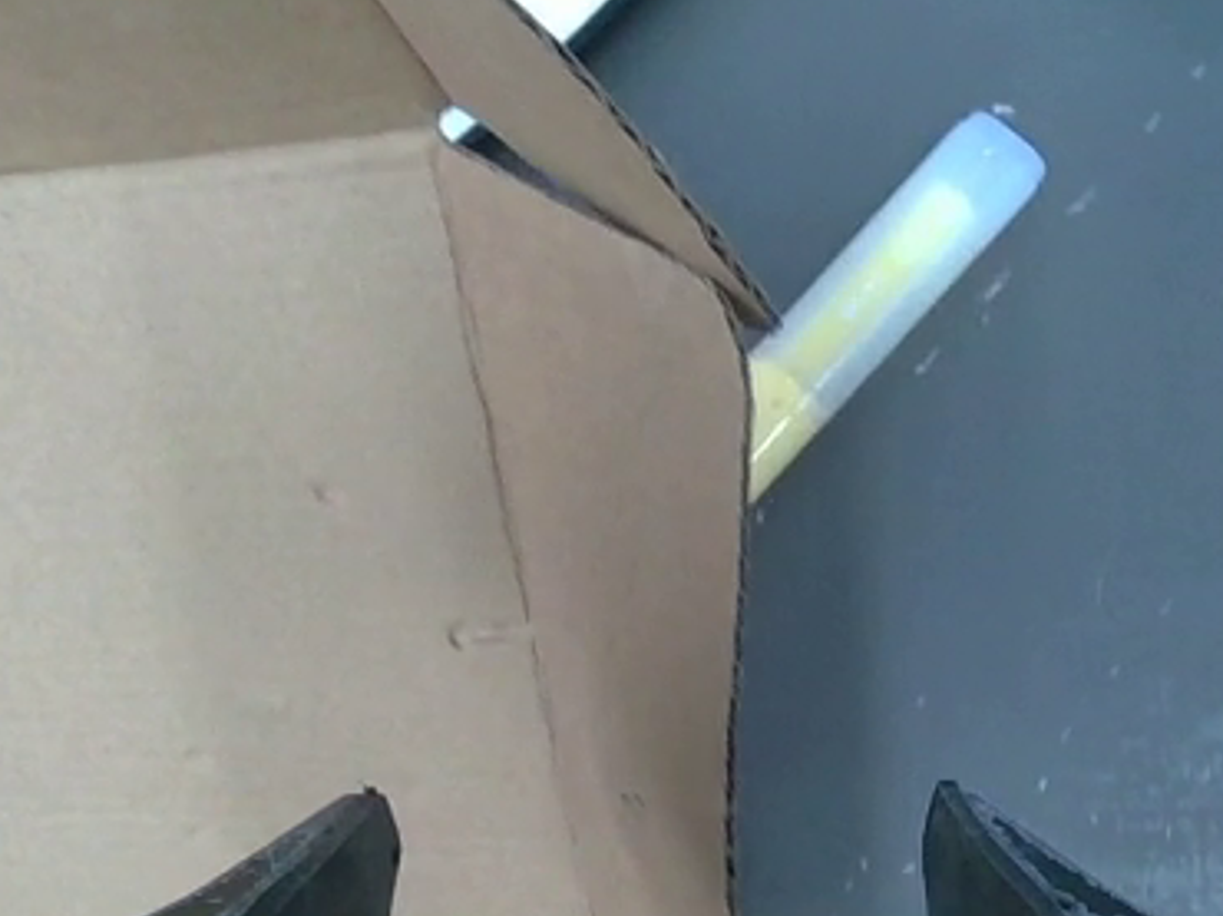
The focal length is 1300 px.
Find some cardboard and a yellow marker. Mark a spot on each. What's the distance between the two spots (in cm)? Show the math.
Cardboard: at (157, 454), depth ≈ 18.1 cm
Yellow marker: at (980, 173), depth ≈ 28.7 cm
Offset across the image ≈ 16.0 cm
Depth offset = 28.7 − 18.1 = 10.6 cm
Distance = √(offset across the image² + depth offset²) = √(16.0² + 10.6²) = 19.2 cm
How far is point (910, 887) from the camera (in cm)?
29.3
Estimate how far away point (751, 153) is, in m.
0.310
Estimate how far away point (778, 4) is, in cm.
31.1
